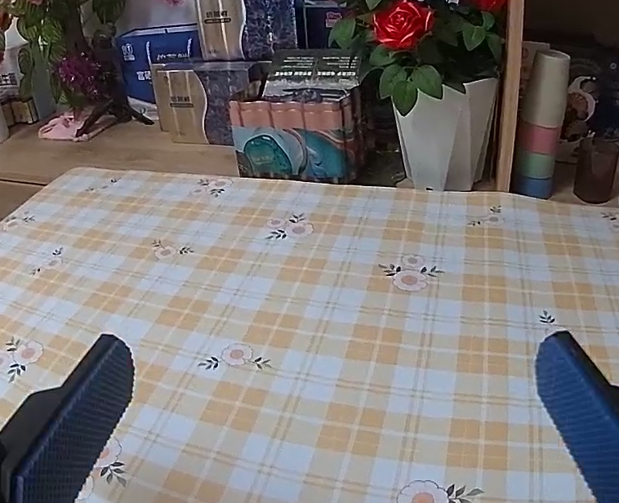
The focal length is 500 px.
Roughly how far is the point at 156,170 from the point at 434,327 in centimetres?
65.6

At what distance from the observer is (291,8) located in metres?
0.84

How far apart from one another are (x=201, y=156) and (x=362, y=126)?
340 millimetres

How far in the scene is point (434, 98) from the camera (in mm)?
599

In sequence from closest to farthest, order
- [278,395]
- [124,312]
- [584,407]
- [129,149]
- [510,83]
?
[584,407], [278,395], [124,312], [510,83], [129,149]

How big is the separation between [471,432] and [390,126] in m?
0.69

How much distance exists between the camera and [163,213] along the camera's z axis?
2.392 ft

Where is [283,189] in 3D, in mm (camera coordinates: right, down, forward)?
(-40, -95, 768)

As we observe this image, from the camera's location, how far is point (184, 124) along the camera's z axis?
3.325 feet

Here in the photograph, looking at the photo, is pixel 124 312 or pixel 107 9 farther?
pixel 107 9

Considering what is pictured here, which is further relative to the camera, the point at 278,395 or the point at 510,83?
the point at 510,83

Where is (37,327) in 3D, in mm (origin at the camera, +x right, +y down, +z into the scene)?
(-317, 95, 525)

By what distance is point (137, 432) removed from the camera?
406 millimetres

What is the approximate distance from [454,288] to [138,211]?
1.565ft

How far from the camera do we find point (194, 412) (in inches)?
16.72

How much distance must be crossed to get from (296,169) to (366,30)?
0.25 m

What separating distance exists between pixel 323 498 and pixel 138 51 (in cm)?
105.6

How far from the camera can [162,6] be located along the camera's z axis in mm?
1095

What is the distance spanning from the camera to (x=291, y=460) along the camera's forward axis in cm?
38.0

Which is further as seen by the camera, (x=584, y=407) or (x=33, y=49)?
(x=33, y=49)

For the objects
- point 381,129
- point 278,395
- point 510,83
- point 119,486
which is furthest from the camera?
point 381,129

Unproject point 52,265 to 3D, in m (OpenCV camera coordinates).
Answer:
(-0.353, 0.027, 0.629)

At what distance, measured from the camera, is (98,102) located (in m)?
1.15
